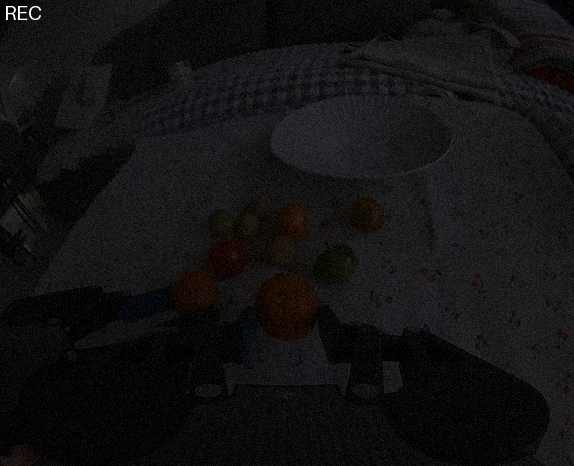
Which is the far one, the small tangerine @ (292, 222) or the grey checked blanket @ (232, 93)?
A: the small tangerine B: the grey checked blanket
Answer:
B
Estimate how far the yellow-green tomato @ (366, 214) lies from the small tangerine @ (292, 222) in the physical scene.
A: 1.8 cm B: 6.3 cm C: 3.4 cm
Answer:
B
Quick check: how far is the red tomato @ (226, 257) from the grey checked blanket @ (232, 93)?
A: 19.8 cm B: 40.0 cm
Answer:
B
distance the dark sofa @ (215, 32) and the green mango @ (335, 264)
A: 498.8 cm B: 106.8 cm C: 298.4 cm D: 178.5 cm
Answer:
B
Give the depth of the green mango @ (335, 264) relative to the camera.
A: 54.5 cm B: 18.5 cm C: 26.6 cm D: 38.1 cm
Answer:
B
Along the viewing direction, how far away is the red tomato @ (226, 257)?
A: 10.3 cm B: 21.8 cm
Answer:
B
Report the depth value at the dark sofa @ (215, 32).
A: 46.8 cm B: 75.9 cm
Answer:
B
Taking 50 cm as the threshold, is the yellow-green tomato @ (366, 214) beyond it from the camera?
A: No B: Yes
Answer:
A
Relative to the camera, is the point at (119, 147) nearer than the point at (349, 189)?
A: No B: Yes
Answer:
A
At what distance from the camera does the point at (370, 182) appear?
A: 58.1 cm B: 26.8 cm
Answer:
B
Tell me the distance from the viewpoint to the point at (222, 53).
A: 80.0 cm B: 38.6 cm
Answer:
A
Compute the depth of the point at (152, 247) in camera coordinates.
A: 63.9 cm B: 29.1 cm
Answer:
B
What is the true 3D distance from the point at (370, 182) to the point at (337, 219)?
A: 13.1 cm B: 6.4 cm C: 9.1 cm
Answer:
B
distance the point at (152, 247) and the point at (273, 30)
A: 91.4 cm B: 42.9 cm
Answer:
A
